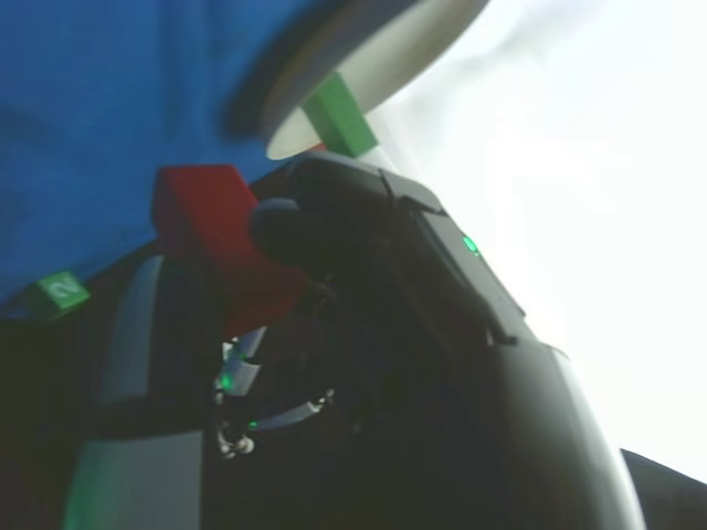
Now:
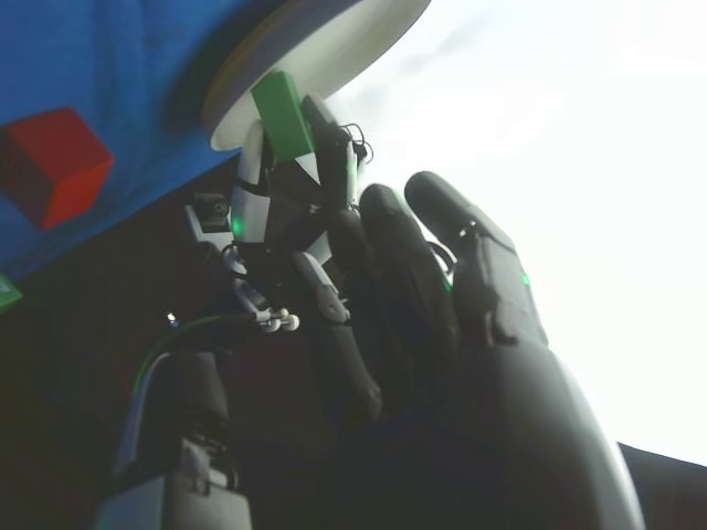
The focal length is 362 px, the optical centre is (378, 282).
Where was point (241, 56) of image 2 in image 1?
[304, 61]
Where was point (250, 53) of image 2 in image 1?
[313, 58]
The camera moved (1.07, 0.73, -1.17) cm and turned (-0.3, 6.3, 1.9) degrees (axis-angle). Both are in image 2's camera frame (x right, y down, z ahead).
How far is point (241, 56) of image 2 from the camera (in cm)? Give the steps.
Same point in image 1: (304, 61)
Lens distortion: small
With the camera's turn undone = (304, 61) rotated by (0.3, -6.3, -1.9) degrees = (253, 55)
Disparity in x = 253 - 241 = 12 px
Pixels from centre = 253 - 378 = -125 px
Depth = (focal length * move right - pixels from centre * move ahead) / disparity = (362 * 1.07 - (-125) * (-1.17)) / 12 = (387.34 - 146.25) / 12 = 241.09 / 12 = 20.1 cm
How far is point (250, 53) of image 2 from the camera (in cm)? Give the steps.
Same point in image 1: (313, 58)
Lens distortion: small
With the camera's turn undone = (313, 58) rotated by (0.3, -6.3, -1.9) degrees = (263, 52)
Disparity in x = 263 - 250 = 13 px
Pixels from centre = 263 - 378 = -115 px
Depth = (focal length * move right - pixels from centre * move ahead) / disparity = (362 * 1.07 - (-115) * (-1.17)) / 13 = (387.34 - 134.55) / 13 = 252.79 / 13 = 19.4 cm
